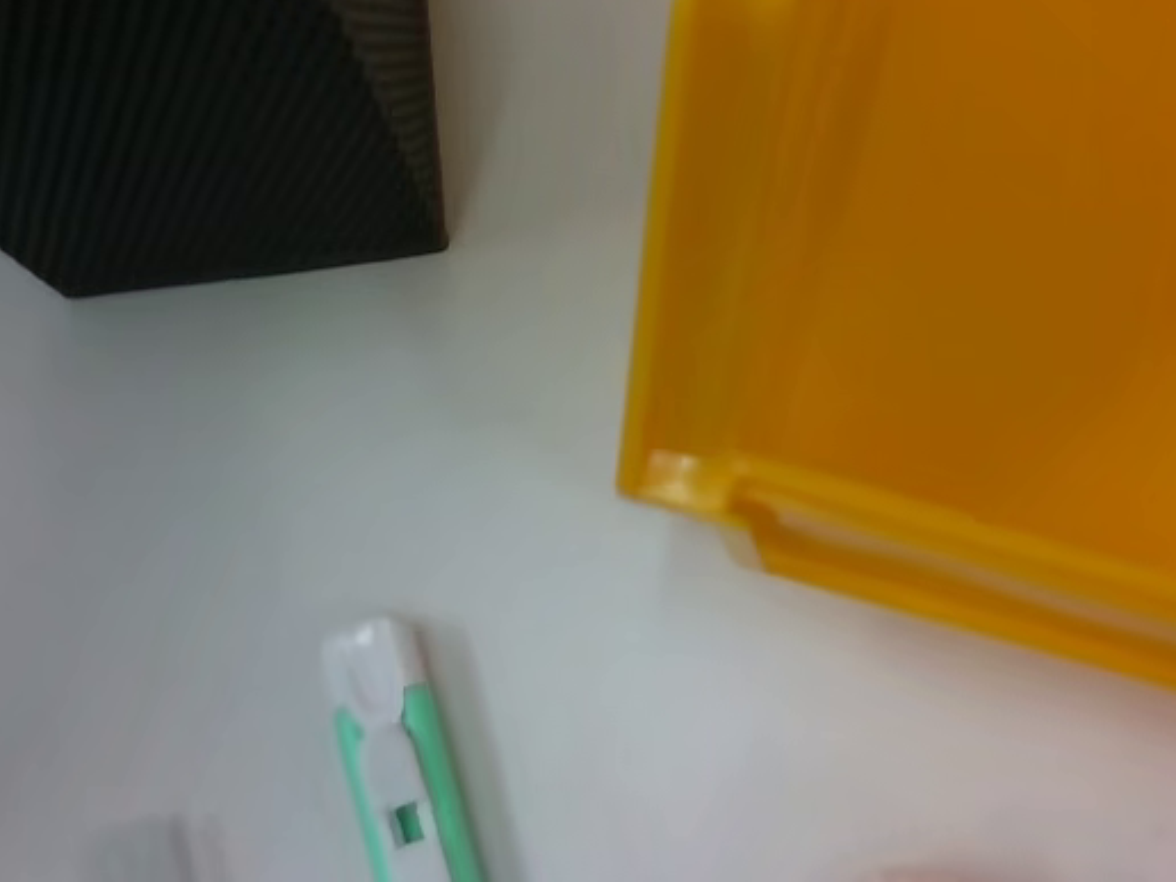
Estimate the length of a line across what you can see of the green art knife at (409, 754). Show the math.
Real span: about 1.6 cm
Endpoints: (346, 770), (450, 744)
Apparent span = sqrt((450 - 346)^2 + (770 - 744)^2) = 107 px
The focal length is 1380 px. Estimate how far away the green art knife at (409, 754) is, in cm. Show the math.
Distance from the camera = focal length * real span / apparent span = 1380 * 1.6 / 107 = 20.6 cm
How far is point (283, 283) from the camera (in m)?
0.251
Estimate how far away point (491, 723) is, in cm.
22.3
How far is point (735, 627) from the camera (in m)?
0.224
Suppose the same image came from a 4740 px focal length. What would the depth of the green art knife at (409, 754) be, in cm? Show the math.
Distance from the camera = focal length * real span / apparent span = 4740 * 1.6 / 107 = 70.9 cm
